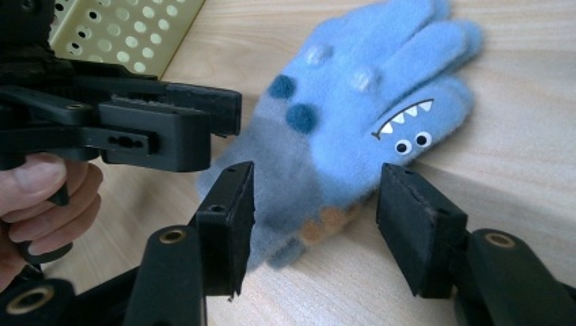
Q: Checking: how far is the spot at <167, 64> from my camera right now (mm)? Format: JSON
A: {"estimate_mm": 284}
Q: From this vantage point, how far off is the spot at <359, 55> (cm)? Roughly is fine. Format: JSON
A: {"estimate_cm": 13}
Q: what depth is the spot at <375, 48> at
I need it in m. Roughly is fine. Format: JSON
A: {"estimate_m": 0.13}
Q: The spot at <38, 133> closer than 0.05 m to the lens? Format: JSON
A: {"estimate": false}
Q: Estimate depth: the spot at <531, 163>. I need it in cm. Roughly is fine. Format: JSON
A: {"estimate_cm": 10}
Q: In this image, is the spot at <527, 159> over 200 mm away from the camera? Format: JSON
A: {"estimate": false}
